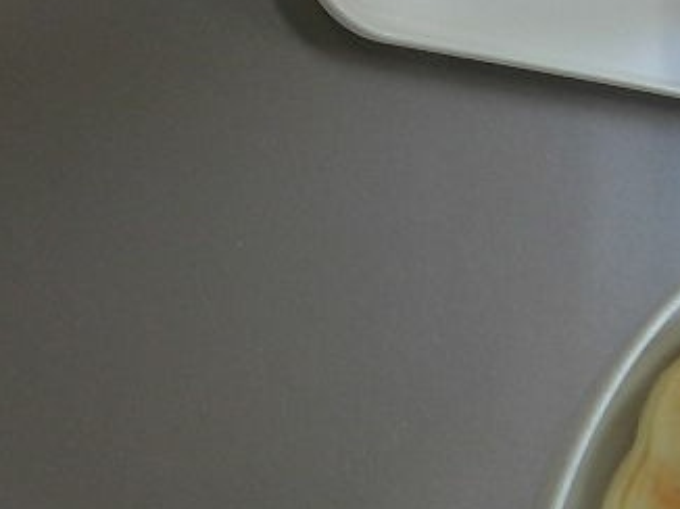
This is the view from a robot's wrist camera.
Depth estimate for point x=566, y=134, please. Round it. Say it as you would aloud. Thirty-nine centimetres
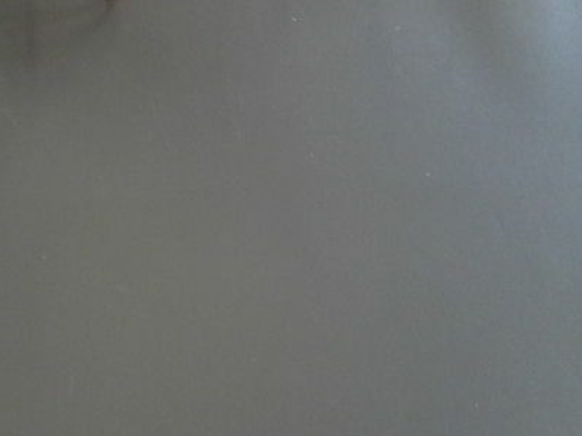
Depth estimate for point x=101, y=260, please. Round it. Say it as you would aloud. Thirty-one centimetres
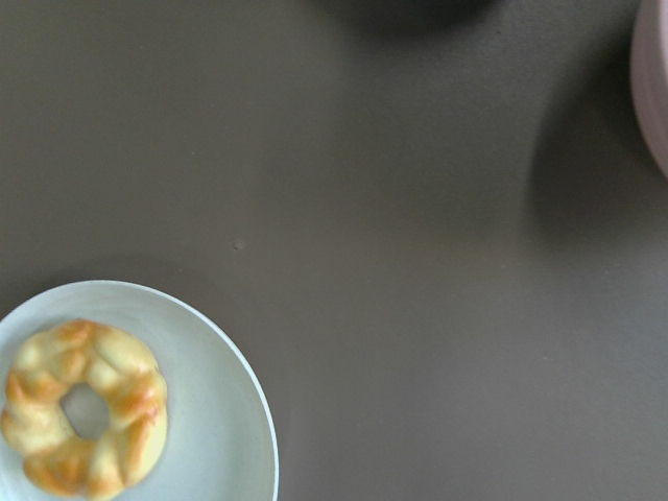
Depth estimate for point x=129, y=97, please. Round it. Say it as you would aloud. Thirty-one centimetres
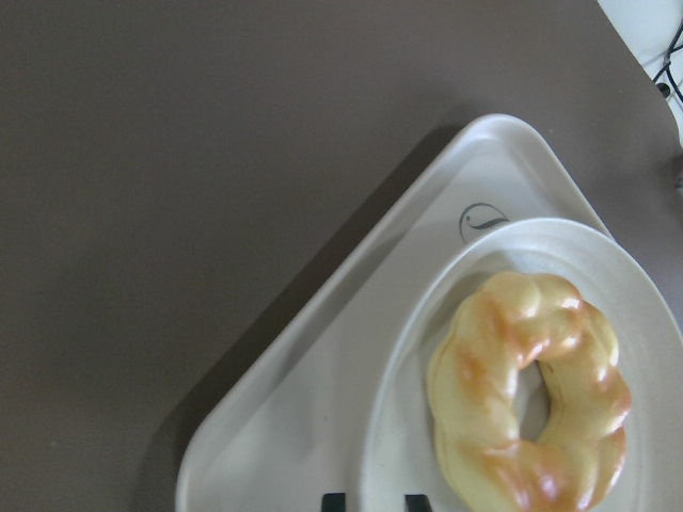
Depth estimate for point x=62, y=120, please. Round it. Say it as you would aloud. Sixteen centimetres
